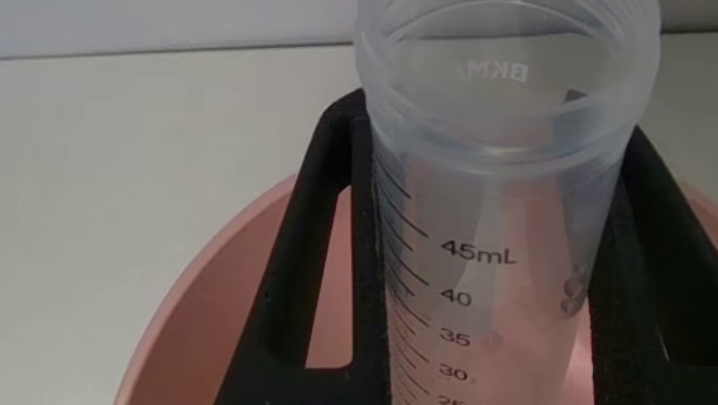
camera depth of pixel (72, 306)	24.6 centimetres
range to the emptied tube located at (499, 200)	9.7 centimetres
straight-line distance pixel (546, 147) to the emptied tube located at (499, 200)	0.9 centimetres
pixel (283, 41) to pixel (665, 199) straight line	18.7 centimetres
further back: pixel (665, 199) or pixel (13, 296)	pixel (13, 296)
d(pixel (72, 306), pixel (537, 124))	19.2 centimetres
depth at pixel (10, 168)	26.1 centimetres
